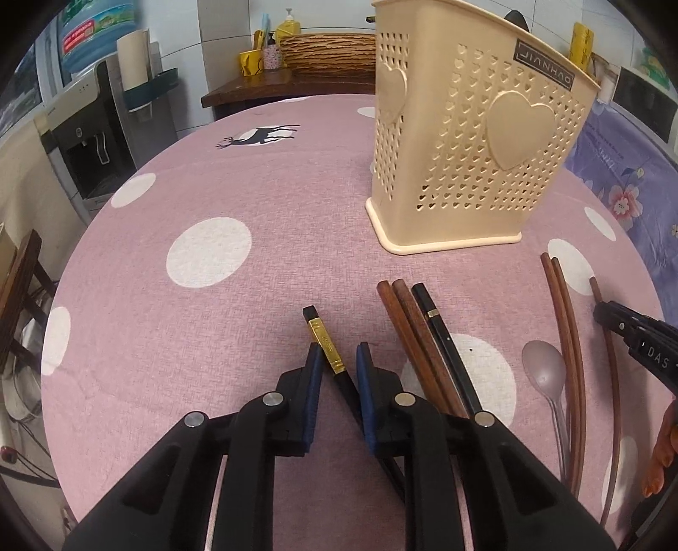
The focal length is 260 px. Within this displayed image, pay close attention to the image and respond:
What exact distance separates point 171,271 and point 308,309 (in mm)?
109

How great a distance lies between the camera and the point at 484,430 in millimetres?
58

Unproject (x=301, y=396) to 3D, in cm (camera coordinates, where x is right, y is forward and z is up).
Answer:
(-1.2, 7.7, -3.6)

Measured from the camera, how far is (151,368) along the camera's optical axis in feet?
0.39

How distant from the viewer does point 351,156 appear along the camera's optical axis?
0.815 ft

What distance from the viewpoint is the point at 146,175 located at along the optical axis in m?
0.25

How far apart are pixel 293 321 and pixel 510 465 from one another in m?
0.12

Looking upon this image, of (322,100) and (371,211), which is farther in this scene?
(322,100)

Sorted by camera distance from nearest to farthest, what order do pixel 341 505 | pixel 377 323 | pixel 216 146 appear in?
pixel 341 505 < pixel 377 323 < pixel 216 146

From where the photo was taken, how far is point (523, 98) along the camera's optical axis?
0.257 feet

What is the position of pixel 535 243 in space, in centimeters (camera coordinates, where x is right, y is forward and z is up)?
(17.9, 18.5, 3.8)

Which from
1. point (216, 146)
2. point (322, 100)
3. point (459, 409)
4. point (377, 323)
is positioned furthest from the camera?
point (322, 100)

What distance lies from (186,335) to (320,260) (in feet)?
0.32

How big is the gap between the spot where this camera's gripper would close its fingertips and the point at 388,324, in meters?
0.03

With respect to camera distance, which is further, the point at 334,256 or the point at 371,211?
the point at 371,211

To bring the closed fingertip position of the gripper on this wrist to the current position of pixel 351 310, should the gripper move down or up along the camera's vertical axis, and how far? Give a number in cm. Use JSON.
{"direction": "up", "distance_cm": 2.0}

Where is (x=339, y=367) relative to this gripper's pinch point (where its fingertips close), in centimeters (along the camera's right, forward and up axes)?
(0.0, -0.7, -0.6)

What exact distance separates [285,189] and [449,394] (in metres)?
0.20

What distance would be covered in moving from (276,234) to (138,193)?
21.0 centimetres

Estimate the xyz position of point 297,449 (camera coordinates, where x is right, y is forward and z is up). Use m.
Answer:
(-0.012, 0.061, -0.046)

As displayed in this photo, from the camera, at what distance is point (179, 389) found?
0.11 meters

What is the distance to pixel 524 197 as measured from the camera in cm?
14.2

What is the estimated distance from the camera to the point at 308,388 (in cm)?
8.1

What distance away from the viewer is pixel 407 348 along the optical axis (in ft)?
0.42

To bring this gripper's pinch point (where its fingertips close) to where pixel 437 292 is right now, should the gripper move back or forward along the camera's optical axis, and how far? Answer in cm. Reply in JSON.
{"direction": "forward", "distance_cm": 2.3}

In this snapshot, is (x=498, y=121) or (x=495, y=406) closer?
(x=498, y=121)

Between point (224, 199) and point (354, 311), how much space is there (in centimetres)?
15.4
